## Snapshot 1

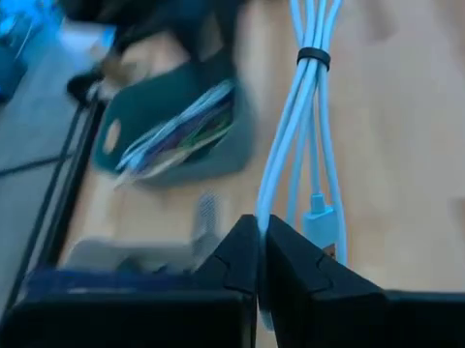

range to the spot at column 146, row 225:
41.8 cm
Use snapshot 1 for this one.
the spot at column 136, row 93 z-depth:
45.0 cm
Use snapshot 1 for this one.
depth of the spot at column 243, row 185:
38.3 cm
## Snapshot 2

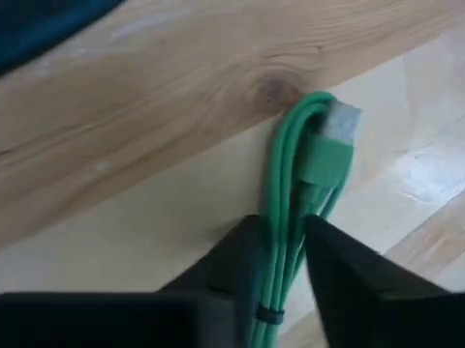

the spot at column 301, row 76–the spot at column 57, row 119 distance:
6.2 cm
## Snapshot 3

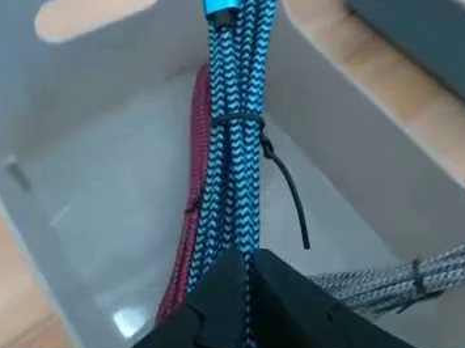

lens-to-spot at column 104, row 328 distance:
16.5 cm
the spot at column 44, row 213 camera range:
18.5 cm
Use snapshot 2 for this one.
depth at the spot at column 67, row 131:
6.9 cm
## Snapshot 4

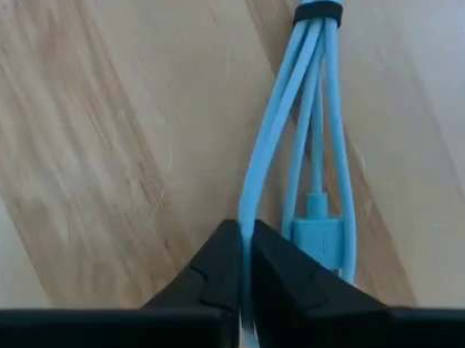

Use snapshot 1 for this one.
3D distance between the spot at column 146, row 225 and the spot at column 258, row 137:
19.0 cm
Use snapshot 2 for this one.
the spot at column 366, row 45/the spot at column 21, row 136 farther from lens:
the spot at column 366, row 45
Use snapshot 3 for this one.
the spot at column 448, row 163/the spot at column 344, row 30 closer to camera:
the spot at column 448, row 163
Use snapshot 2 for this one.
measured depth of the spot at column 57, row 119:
6.8 cm
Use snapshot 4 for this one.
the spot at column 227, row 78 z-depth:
10.7 cm
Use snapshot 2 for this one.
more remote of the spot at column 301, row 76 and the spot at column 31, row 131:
the spot at column 301, row 76
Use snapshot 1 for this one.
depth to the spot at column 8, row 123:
288.7 cm
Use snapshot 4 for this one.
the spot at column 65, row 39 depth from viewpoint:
10.0 cm
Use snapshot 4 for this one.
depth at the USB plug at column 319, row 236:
10.7 cm
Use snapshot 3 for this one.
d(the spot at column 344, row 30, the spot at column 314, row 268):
16.9 cm
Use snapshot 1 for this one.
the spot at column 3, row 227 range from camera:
210.3 cm
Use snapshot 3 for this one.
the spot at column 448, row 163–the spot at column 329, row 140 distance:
8.3 cm
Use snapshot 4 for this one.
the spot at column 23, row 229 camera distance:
10.1 cm
